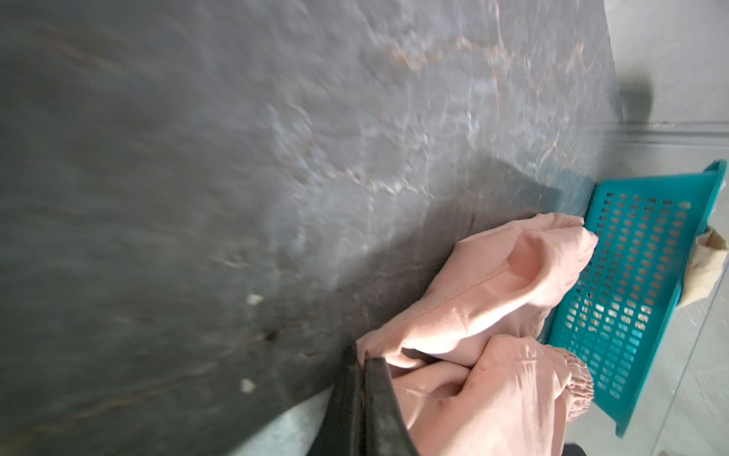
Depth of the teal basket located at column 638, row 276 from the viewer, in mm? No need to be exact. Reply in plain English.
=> About 325 mm from the camera.
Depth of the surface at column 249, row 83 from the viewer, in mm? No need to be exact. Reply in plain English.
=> About 53 mm from the camera.
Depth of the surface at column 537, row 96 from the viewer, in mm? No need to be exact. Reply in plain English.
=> About 156 mm from the camera.
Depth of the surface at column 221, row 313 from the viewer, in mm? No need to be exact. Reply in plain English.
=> About 61 mm from the camera.
